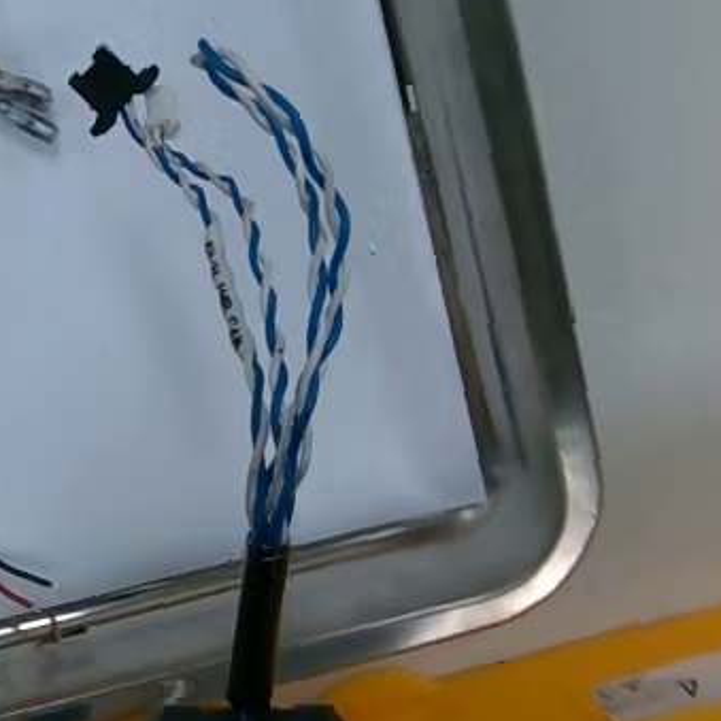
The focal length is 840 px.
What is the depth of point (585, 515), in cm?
22.7
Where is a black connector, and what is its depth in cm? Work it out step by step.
Pixel: (107, 84)
Edges: (89, 66), (127, 103)
Size in pixels = sqrt((127 - 89)^2 + (103 - 66)^2) = 53 px
Actual size: about 1.4 cm
Depth = focal length * actual size / size in pixels = 840 * 1.4 / 53 = 22.2 cm
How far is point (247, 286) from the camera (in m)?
0.241
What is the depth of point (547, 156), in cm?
23.7
